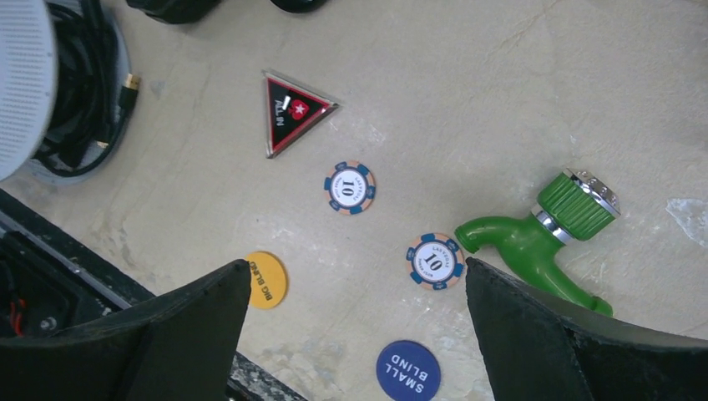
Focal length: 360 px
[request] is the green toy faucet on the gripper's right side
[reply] yes
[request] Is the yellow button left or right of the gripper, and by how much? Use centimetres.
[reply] left by 7.3cm
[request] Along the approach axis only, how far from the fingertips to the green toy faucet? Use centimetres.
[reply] 5.0cm
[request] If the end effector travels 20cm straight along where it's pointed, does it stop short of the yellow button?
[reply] no
